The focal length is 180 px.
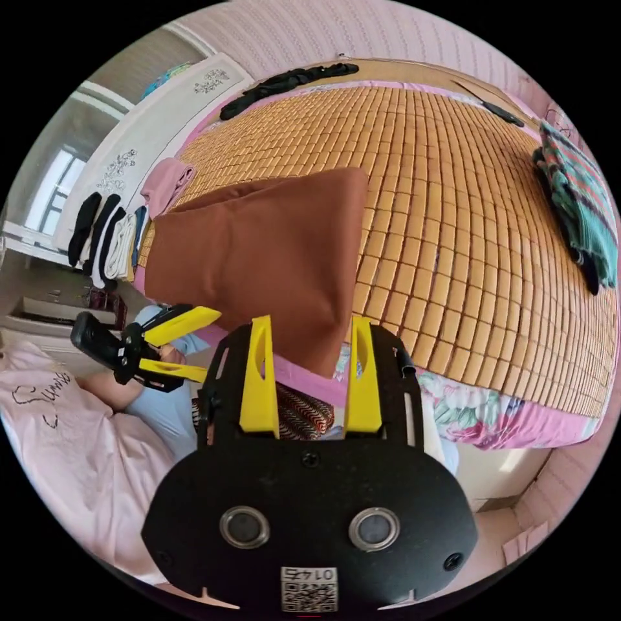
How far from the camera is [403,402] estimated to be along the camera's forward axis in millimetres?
63

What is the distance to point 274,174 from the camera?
0.305m

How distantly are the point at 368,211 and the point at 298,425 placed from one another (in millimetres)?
525

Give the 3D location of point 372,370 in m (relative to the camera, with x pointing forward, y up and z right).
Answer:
(0.077, -0.024, 0.028)

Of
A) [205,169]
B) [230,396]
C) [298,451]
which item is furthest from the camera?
[205,169]

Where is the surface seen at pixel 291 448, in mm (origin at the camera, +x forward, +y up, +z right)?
(46, -40, -6)

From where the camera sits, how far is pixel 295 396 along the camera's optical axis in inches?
24.04

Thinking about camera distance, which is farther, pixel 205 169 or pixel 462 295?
pixel 205 169

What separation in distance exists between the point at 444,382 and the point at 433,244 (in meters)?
0.171

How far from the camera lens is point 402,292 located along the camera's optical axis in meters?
0.198

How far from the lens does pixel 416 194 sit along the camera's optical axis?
20.2cm

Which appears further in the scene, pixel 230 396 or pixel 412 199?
pixel 412 199

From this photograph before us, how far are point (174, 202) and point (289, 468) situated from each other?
2.525ft

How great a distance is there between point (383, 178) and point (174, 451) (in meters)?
0.586

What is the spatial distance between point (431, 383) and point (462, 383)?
0.136ft

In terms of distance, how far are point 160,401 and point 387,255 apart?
1.576ft

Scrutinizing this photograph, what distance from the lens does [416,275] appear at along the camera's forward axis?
7.64 inches

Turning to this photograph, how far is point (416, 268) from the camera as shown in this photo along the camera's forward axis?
19.5 centimetres

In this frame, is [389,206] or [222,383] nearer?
[222,383]

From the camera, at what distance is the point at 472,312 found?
6.48 inches

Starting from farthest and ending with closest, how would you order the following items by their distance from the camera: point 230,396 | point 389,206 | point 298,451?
1. point 389,206
2. point 230,396
3. point 298,451

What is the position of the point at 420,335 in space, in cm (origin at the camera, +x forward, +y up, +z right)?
(18.6, -2.1, 12.5)

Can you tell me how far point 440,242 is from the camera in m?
0.186
